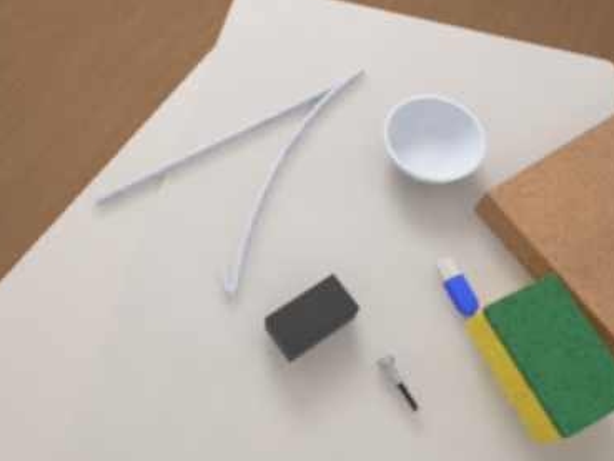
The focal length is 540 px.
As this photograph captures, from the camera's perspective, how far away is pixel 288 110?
1.494 feet

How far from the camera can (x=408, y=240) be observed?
414mm

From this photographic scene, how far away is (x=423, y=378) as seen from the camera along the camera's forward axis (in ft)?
1.203

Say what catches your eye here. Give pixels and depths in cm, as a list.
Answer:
- plug (456, 287): 38.6 cm
- block (311, 317): 35.5 cm
- bolt (396, 380): 35.6 cm
- sponge (549, 360): 33.7 cm
- bowl (433, 138): 45.4 cm

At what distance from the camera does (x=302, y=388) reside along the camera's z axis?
1.173ft

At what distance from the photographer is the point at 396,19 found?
519 millimetres

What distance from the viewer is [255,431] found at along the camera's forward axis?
0.343 meters

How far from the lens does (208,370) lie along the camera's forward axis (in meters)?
0.359

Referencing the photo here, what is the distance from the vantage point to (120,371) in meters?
0.354
